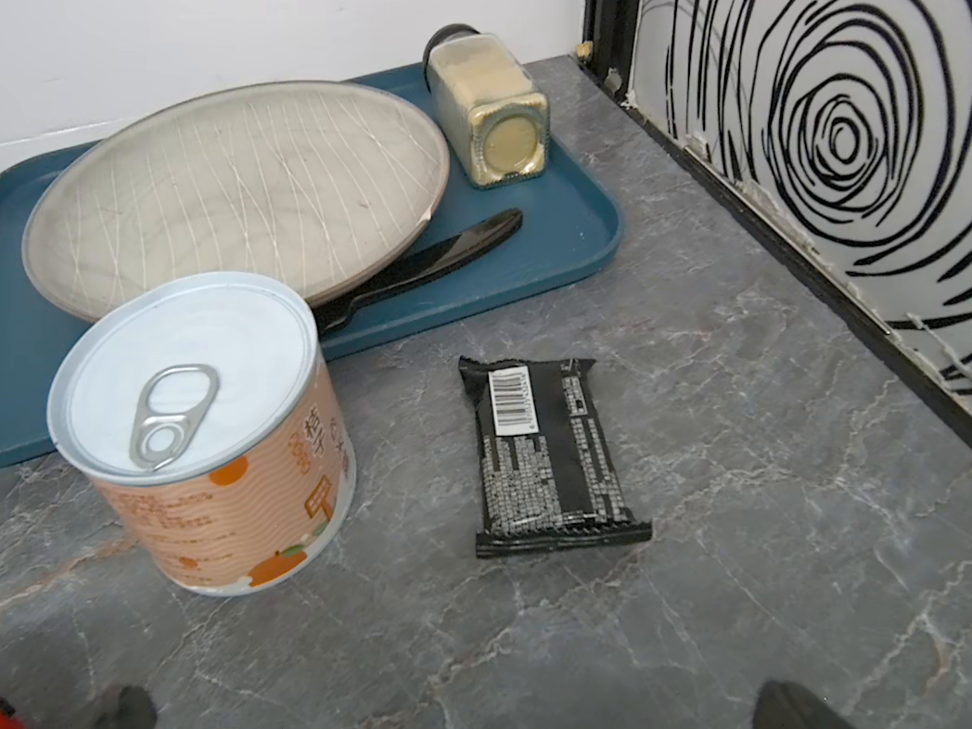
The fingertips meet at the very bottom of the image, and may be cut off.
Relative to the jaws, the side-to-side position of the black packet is 1.1 inches right.
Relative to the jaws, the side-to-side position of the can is 2.5 inches left.
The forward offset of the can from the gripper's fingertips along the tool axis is 2.9 inches.
